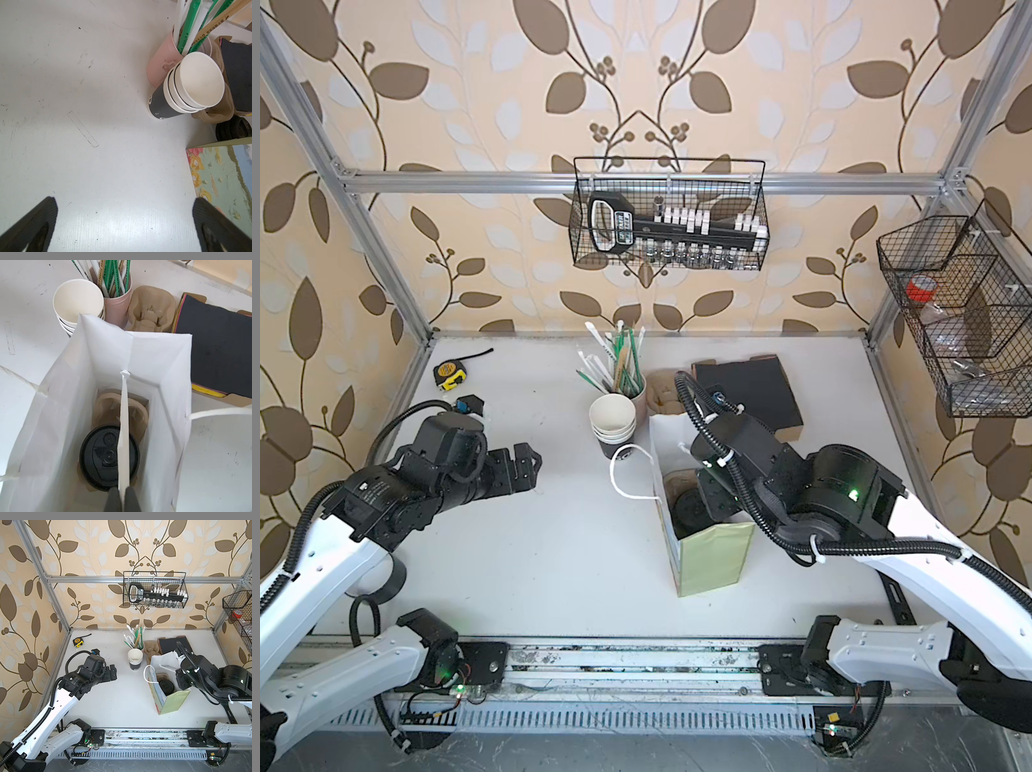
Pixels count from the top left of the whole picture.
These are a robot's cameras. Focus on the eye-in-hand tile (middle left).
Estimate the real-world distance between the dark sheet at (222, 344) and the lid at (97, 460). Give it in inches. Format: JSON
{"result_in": 14.6}
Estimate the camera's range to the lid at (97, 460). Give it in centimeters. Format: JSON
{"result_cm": 25.8}
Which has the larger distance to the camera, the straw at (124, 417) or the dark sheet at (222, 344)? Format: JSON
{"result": "dark sheet"}
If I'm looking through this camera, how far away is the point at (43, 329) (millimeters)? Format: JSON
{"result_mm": 479}
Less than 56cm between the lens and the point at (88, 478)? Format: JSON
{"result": true}
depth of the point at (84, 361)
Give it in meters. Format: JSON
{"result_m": 0.221}
